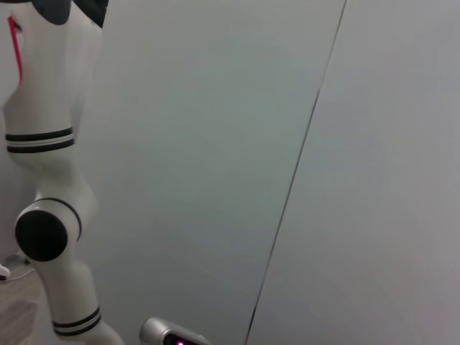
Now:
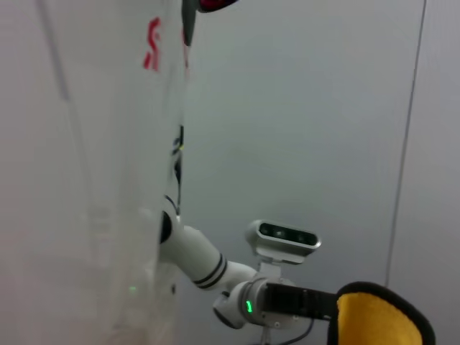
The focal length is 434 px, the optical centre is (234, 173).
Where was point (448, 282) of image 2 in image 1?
[314, 322]
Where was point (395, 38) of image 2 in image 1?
[296, 78]
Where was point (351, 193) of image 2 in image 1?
[235, 220]
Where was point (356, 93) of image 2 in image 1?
[253, 124]
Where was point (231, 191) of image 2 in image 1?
[117, 200]
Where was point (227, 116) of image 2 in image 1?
[124, 124]
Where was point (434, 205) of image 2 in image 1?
[311, 244]
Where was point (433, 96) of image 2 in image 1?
[324, 140]
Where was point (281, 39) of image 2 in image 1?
[189, 59]
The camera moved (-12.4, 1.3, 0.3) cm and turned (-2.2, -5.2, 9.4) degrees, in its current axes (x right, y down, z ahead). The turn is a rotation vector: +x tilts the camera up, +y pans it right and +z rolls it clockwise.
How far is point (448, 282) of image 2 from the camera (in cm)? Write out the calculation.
Same point in image 1: (314, 322)
Lens distortion: small
Without the rotation = (314, 322) rotated by (2.2, 5.2, -9.4) degrees = (377, 289)
Shift in x = 377 − 448 = -71 px
Pixels from centre = 377 − 234 = 143 px
Depth = (focal length × move right − pixels from centre × move ahead) / shift = (434 × (-12.4) − 143 × 0.3) / (-71) = (-5381.6 − 42.9) / (-71) = -5424.5 / (-71) = 76.4 cm
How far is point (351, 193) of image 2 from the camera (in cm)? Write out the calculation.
Same point in image 1: (235, 220)
Lens distortion: small
Without the rotation = (235, 220) rotated by (2.2, 5.2, -9.4) degrees = (281, 199)
Shift in x = 281 − 351 = -70 px
Pixels from centre = 281 − 234 = 47 px
Depth = (focal length × move right − pixels from centre × move ahead) / shift = (434 × (-12.4) − 47 × 0.3) / (-70) = (-5381.6 − 14.1) / (-70) = -5395.7 / (-70) = 77.1 cm
